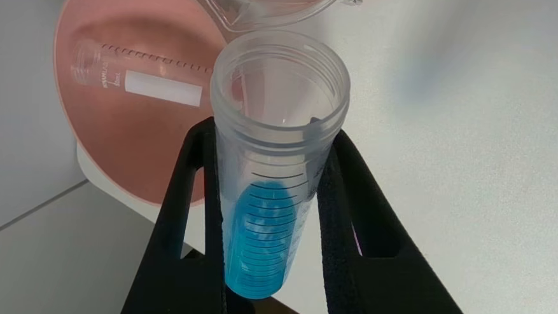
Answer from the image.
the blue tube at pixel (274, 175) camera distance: 10.6 centimeters
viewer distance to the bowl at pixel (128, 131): 29.8 centimeters
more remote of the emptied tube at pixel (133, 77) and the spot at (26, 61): The spot at (26, 61)
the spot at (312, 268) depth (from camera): 34.0 centimeters
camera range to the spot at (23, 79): 31.1 centimeters
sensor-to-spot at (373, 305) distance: 7.2 centimeters
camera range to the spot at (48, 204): 40.1 centimeters
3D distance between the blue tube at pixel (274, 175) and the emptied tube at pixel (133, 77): 18.2 centimeters
